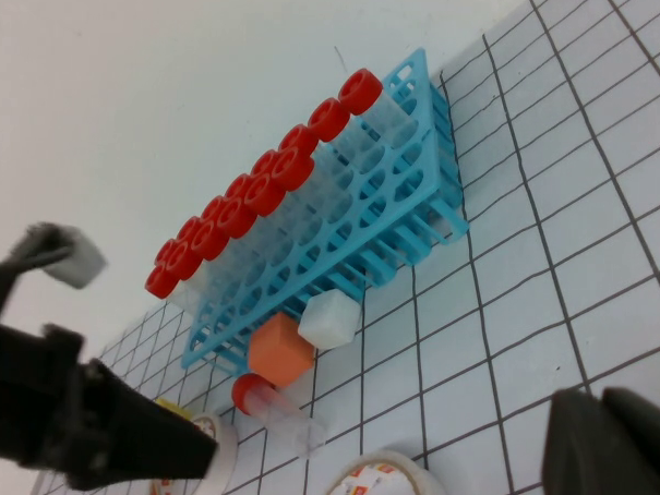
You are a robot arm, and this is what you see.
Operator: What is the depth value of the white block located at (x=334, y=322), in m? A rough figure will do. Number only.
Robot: 0.43
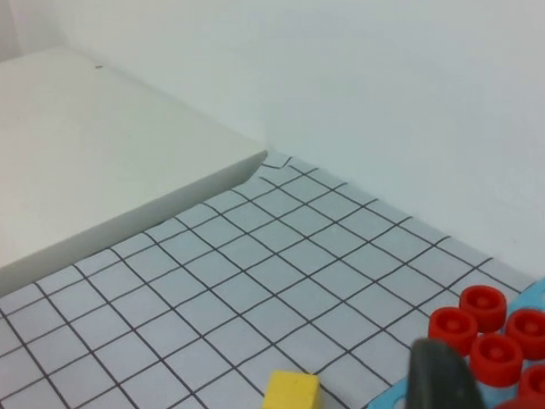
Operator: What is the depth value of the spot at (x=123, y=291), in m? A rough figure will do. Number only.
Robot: 0.62
